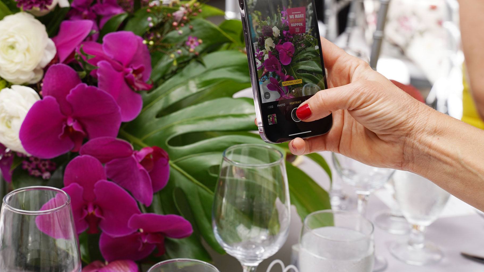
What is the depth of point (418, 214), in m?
1.043
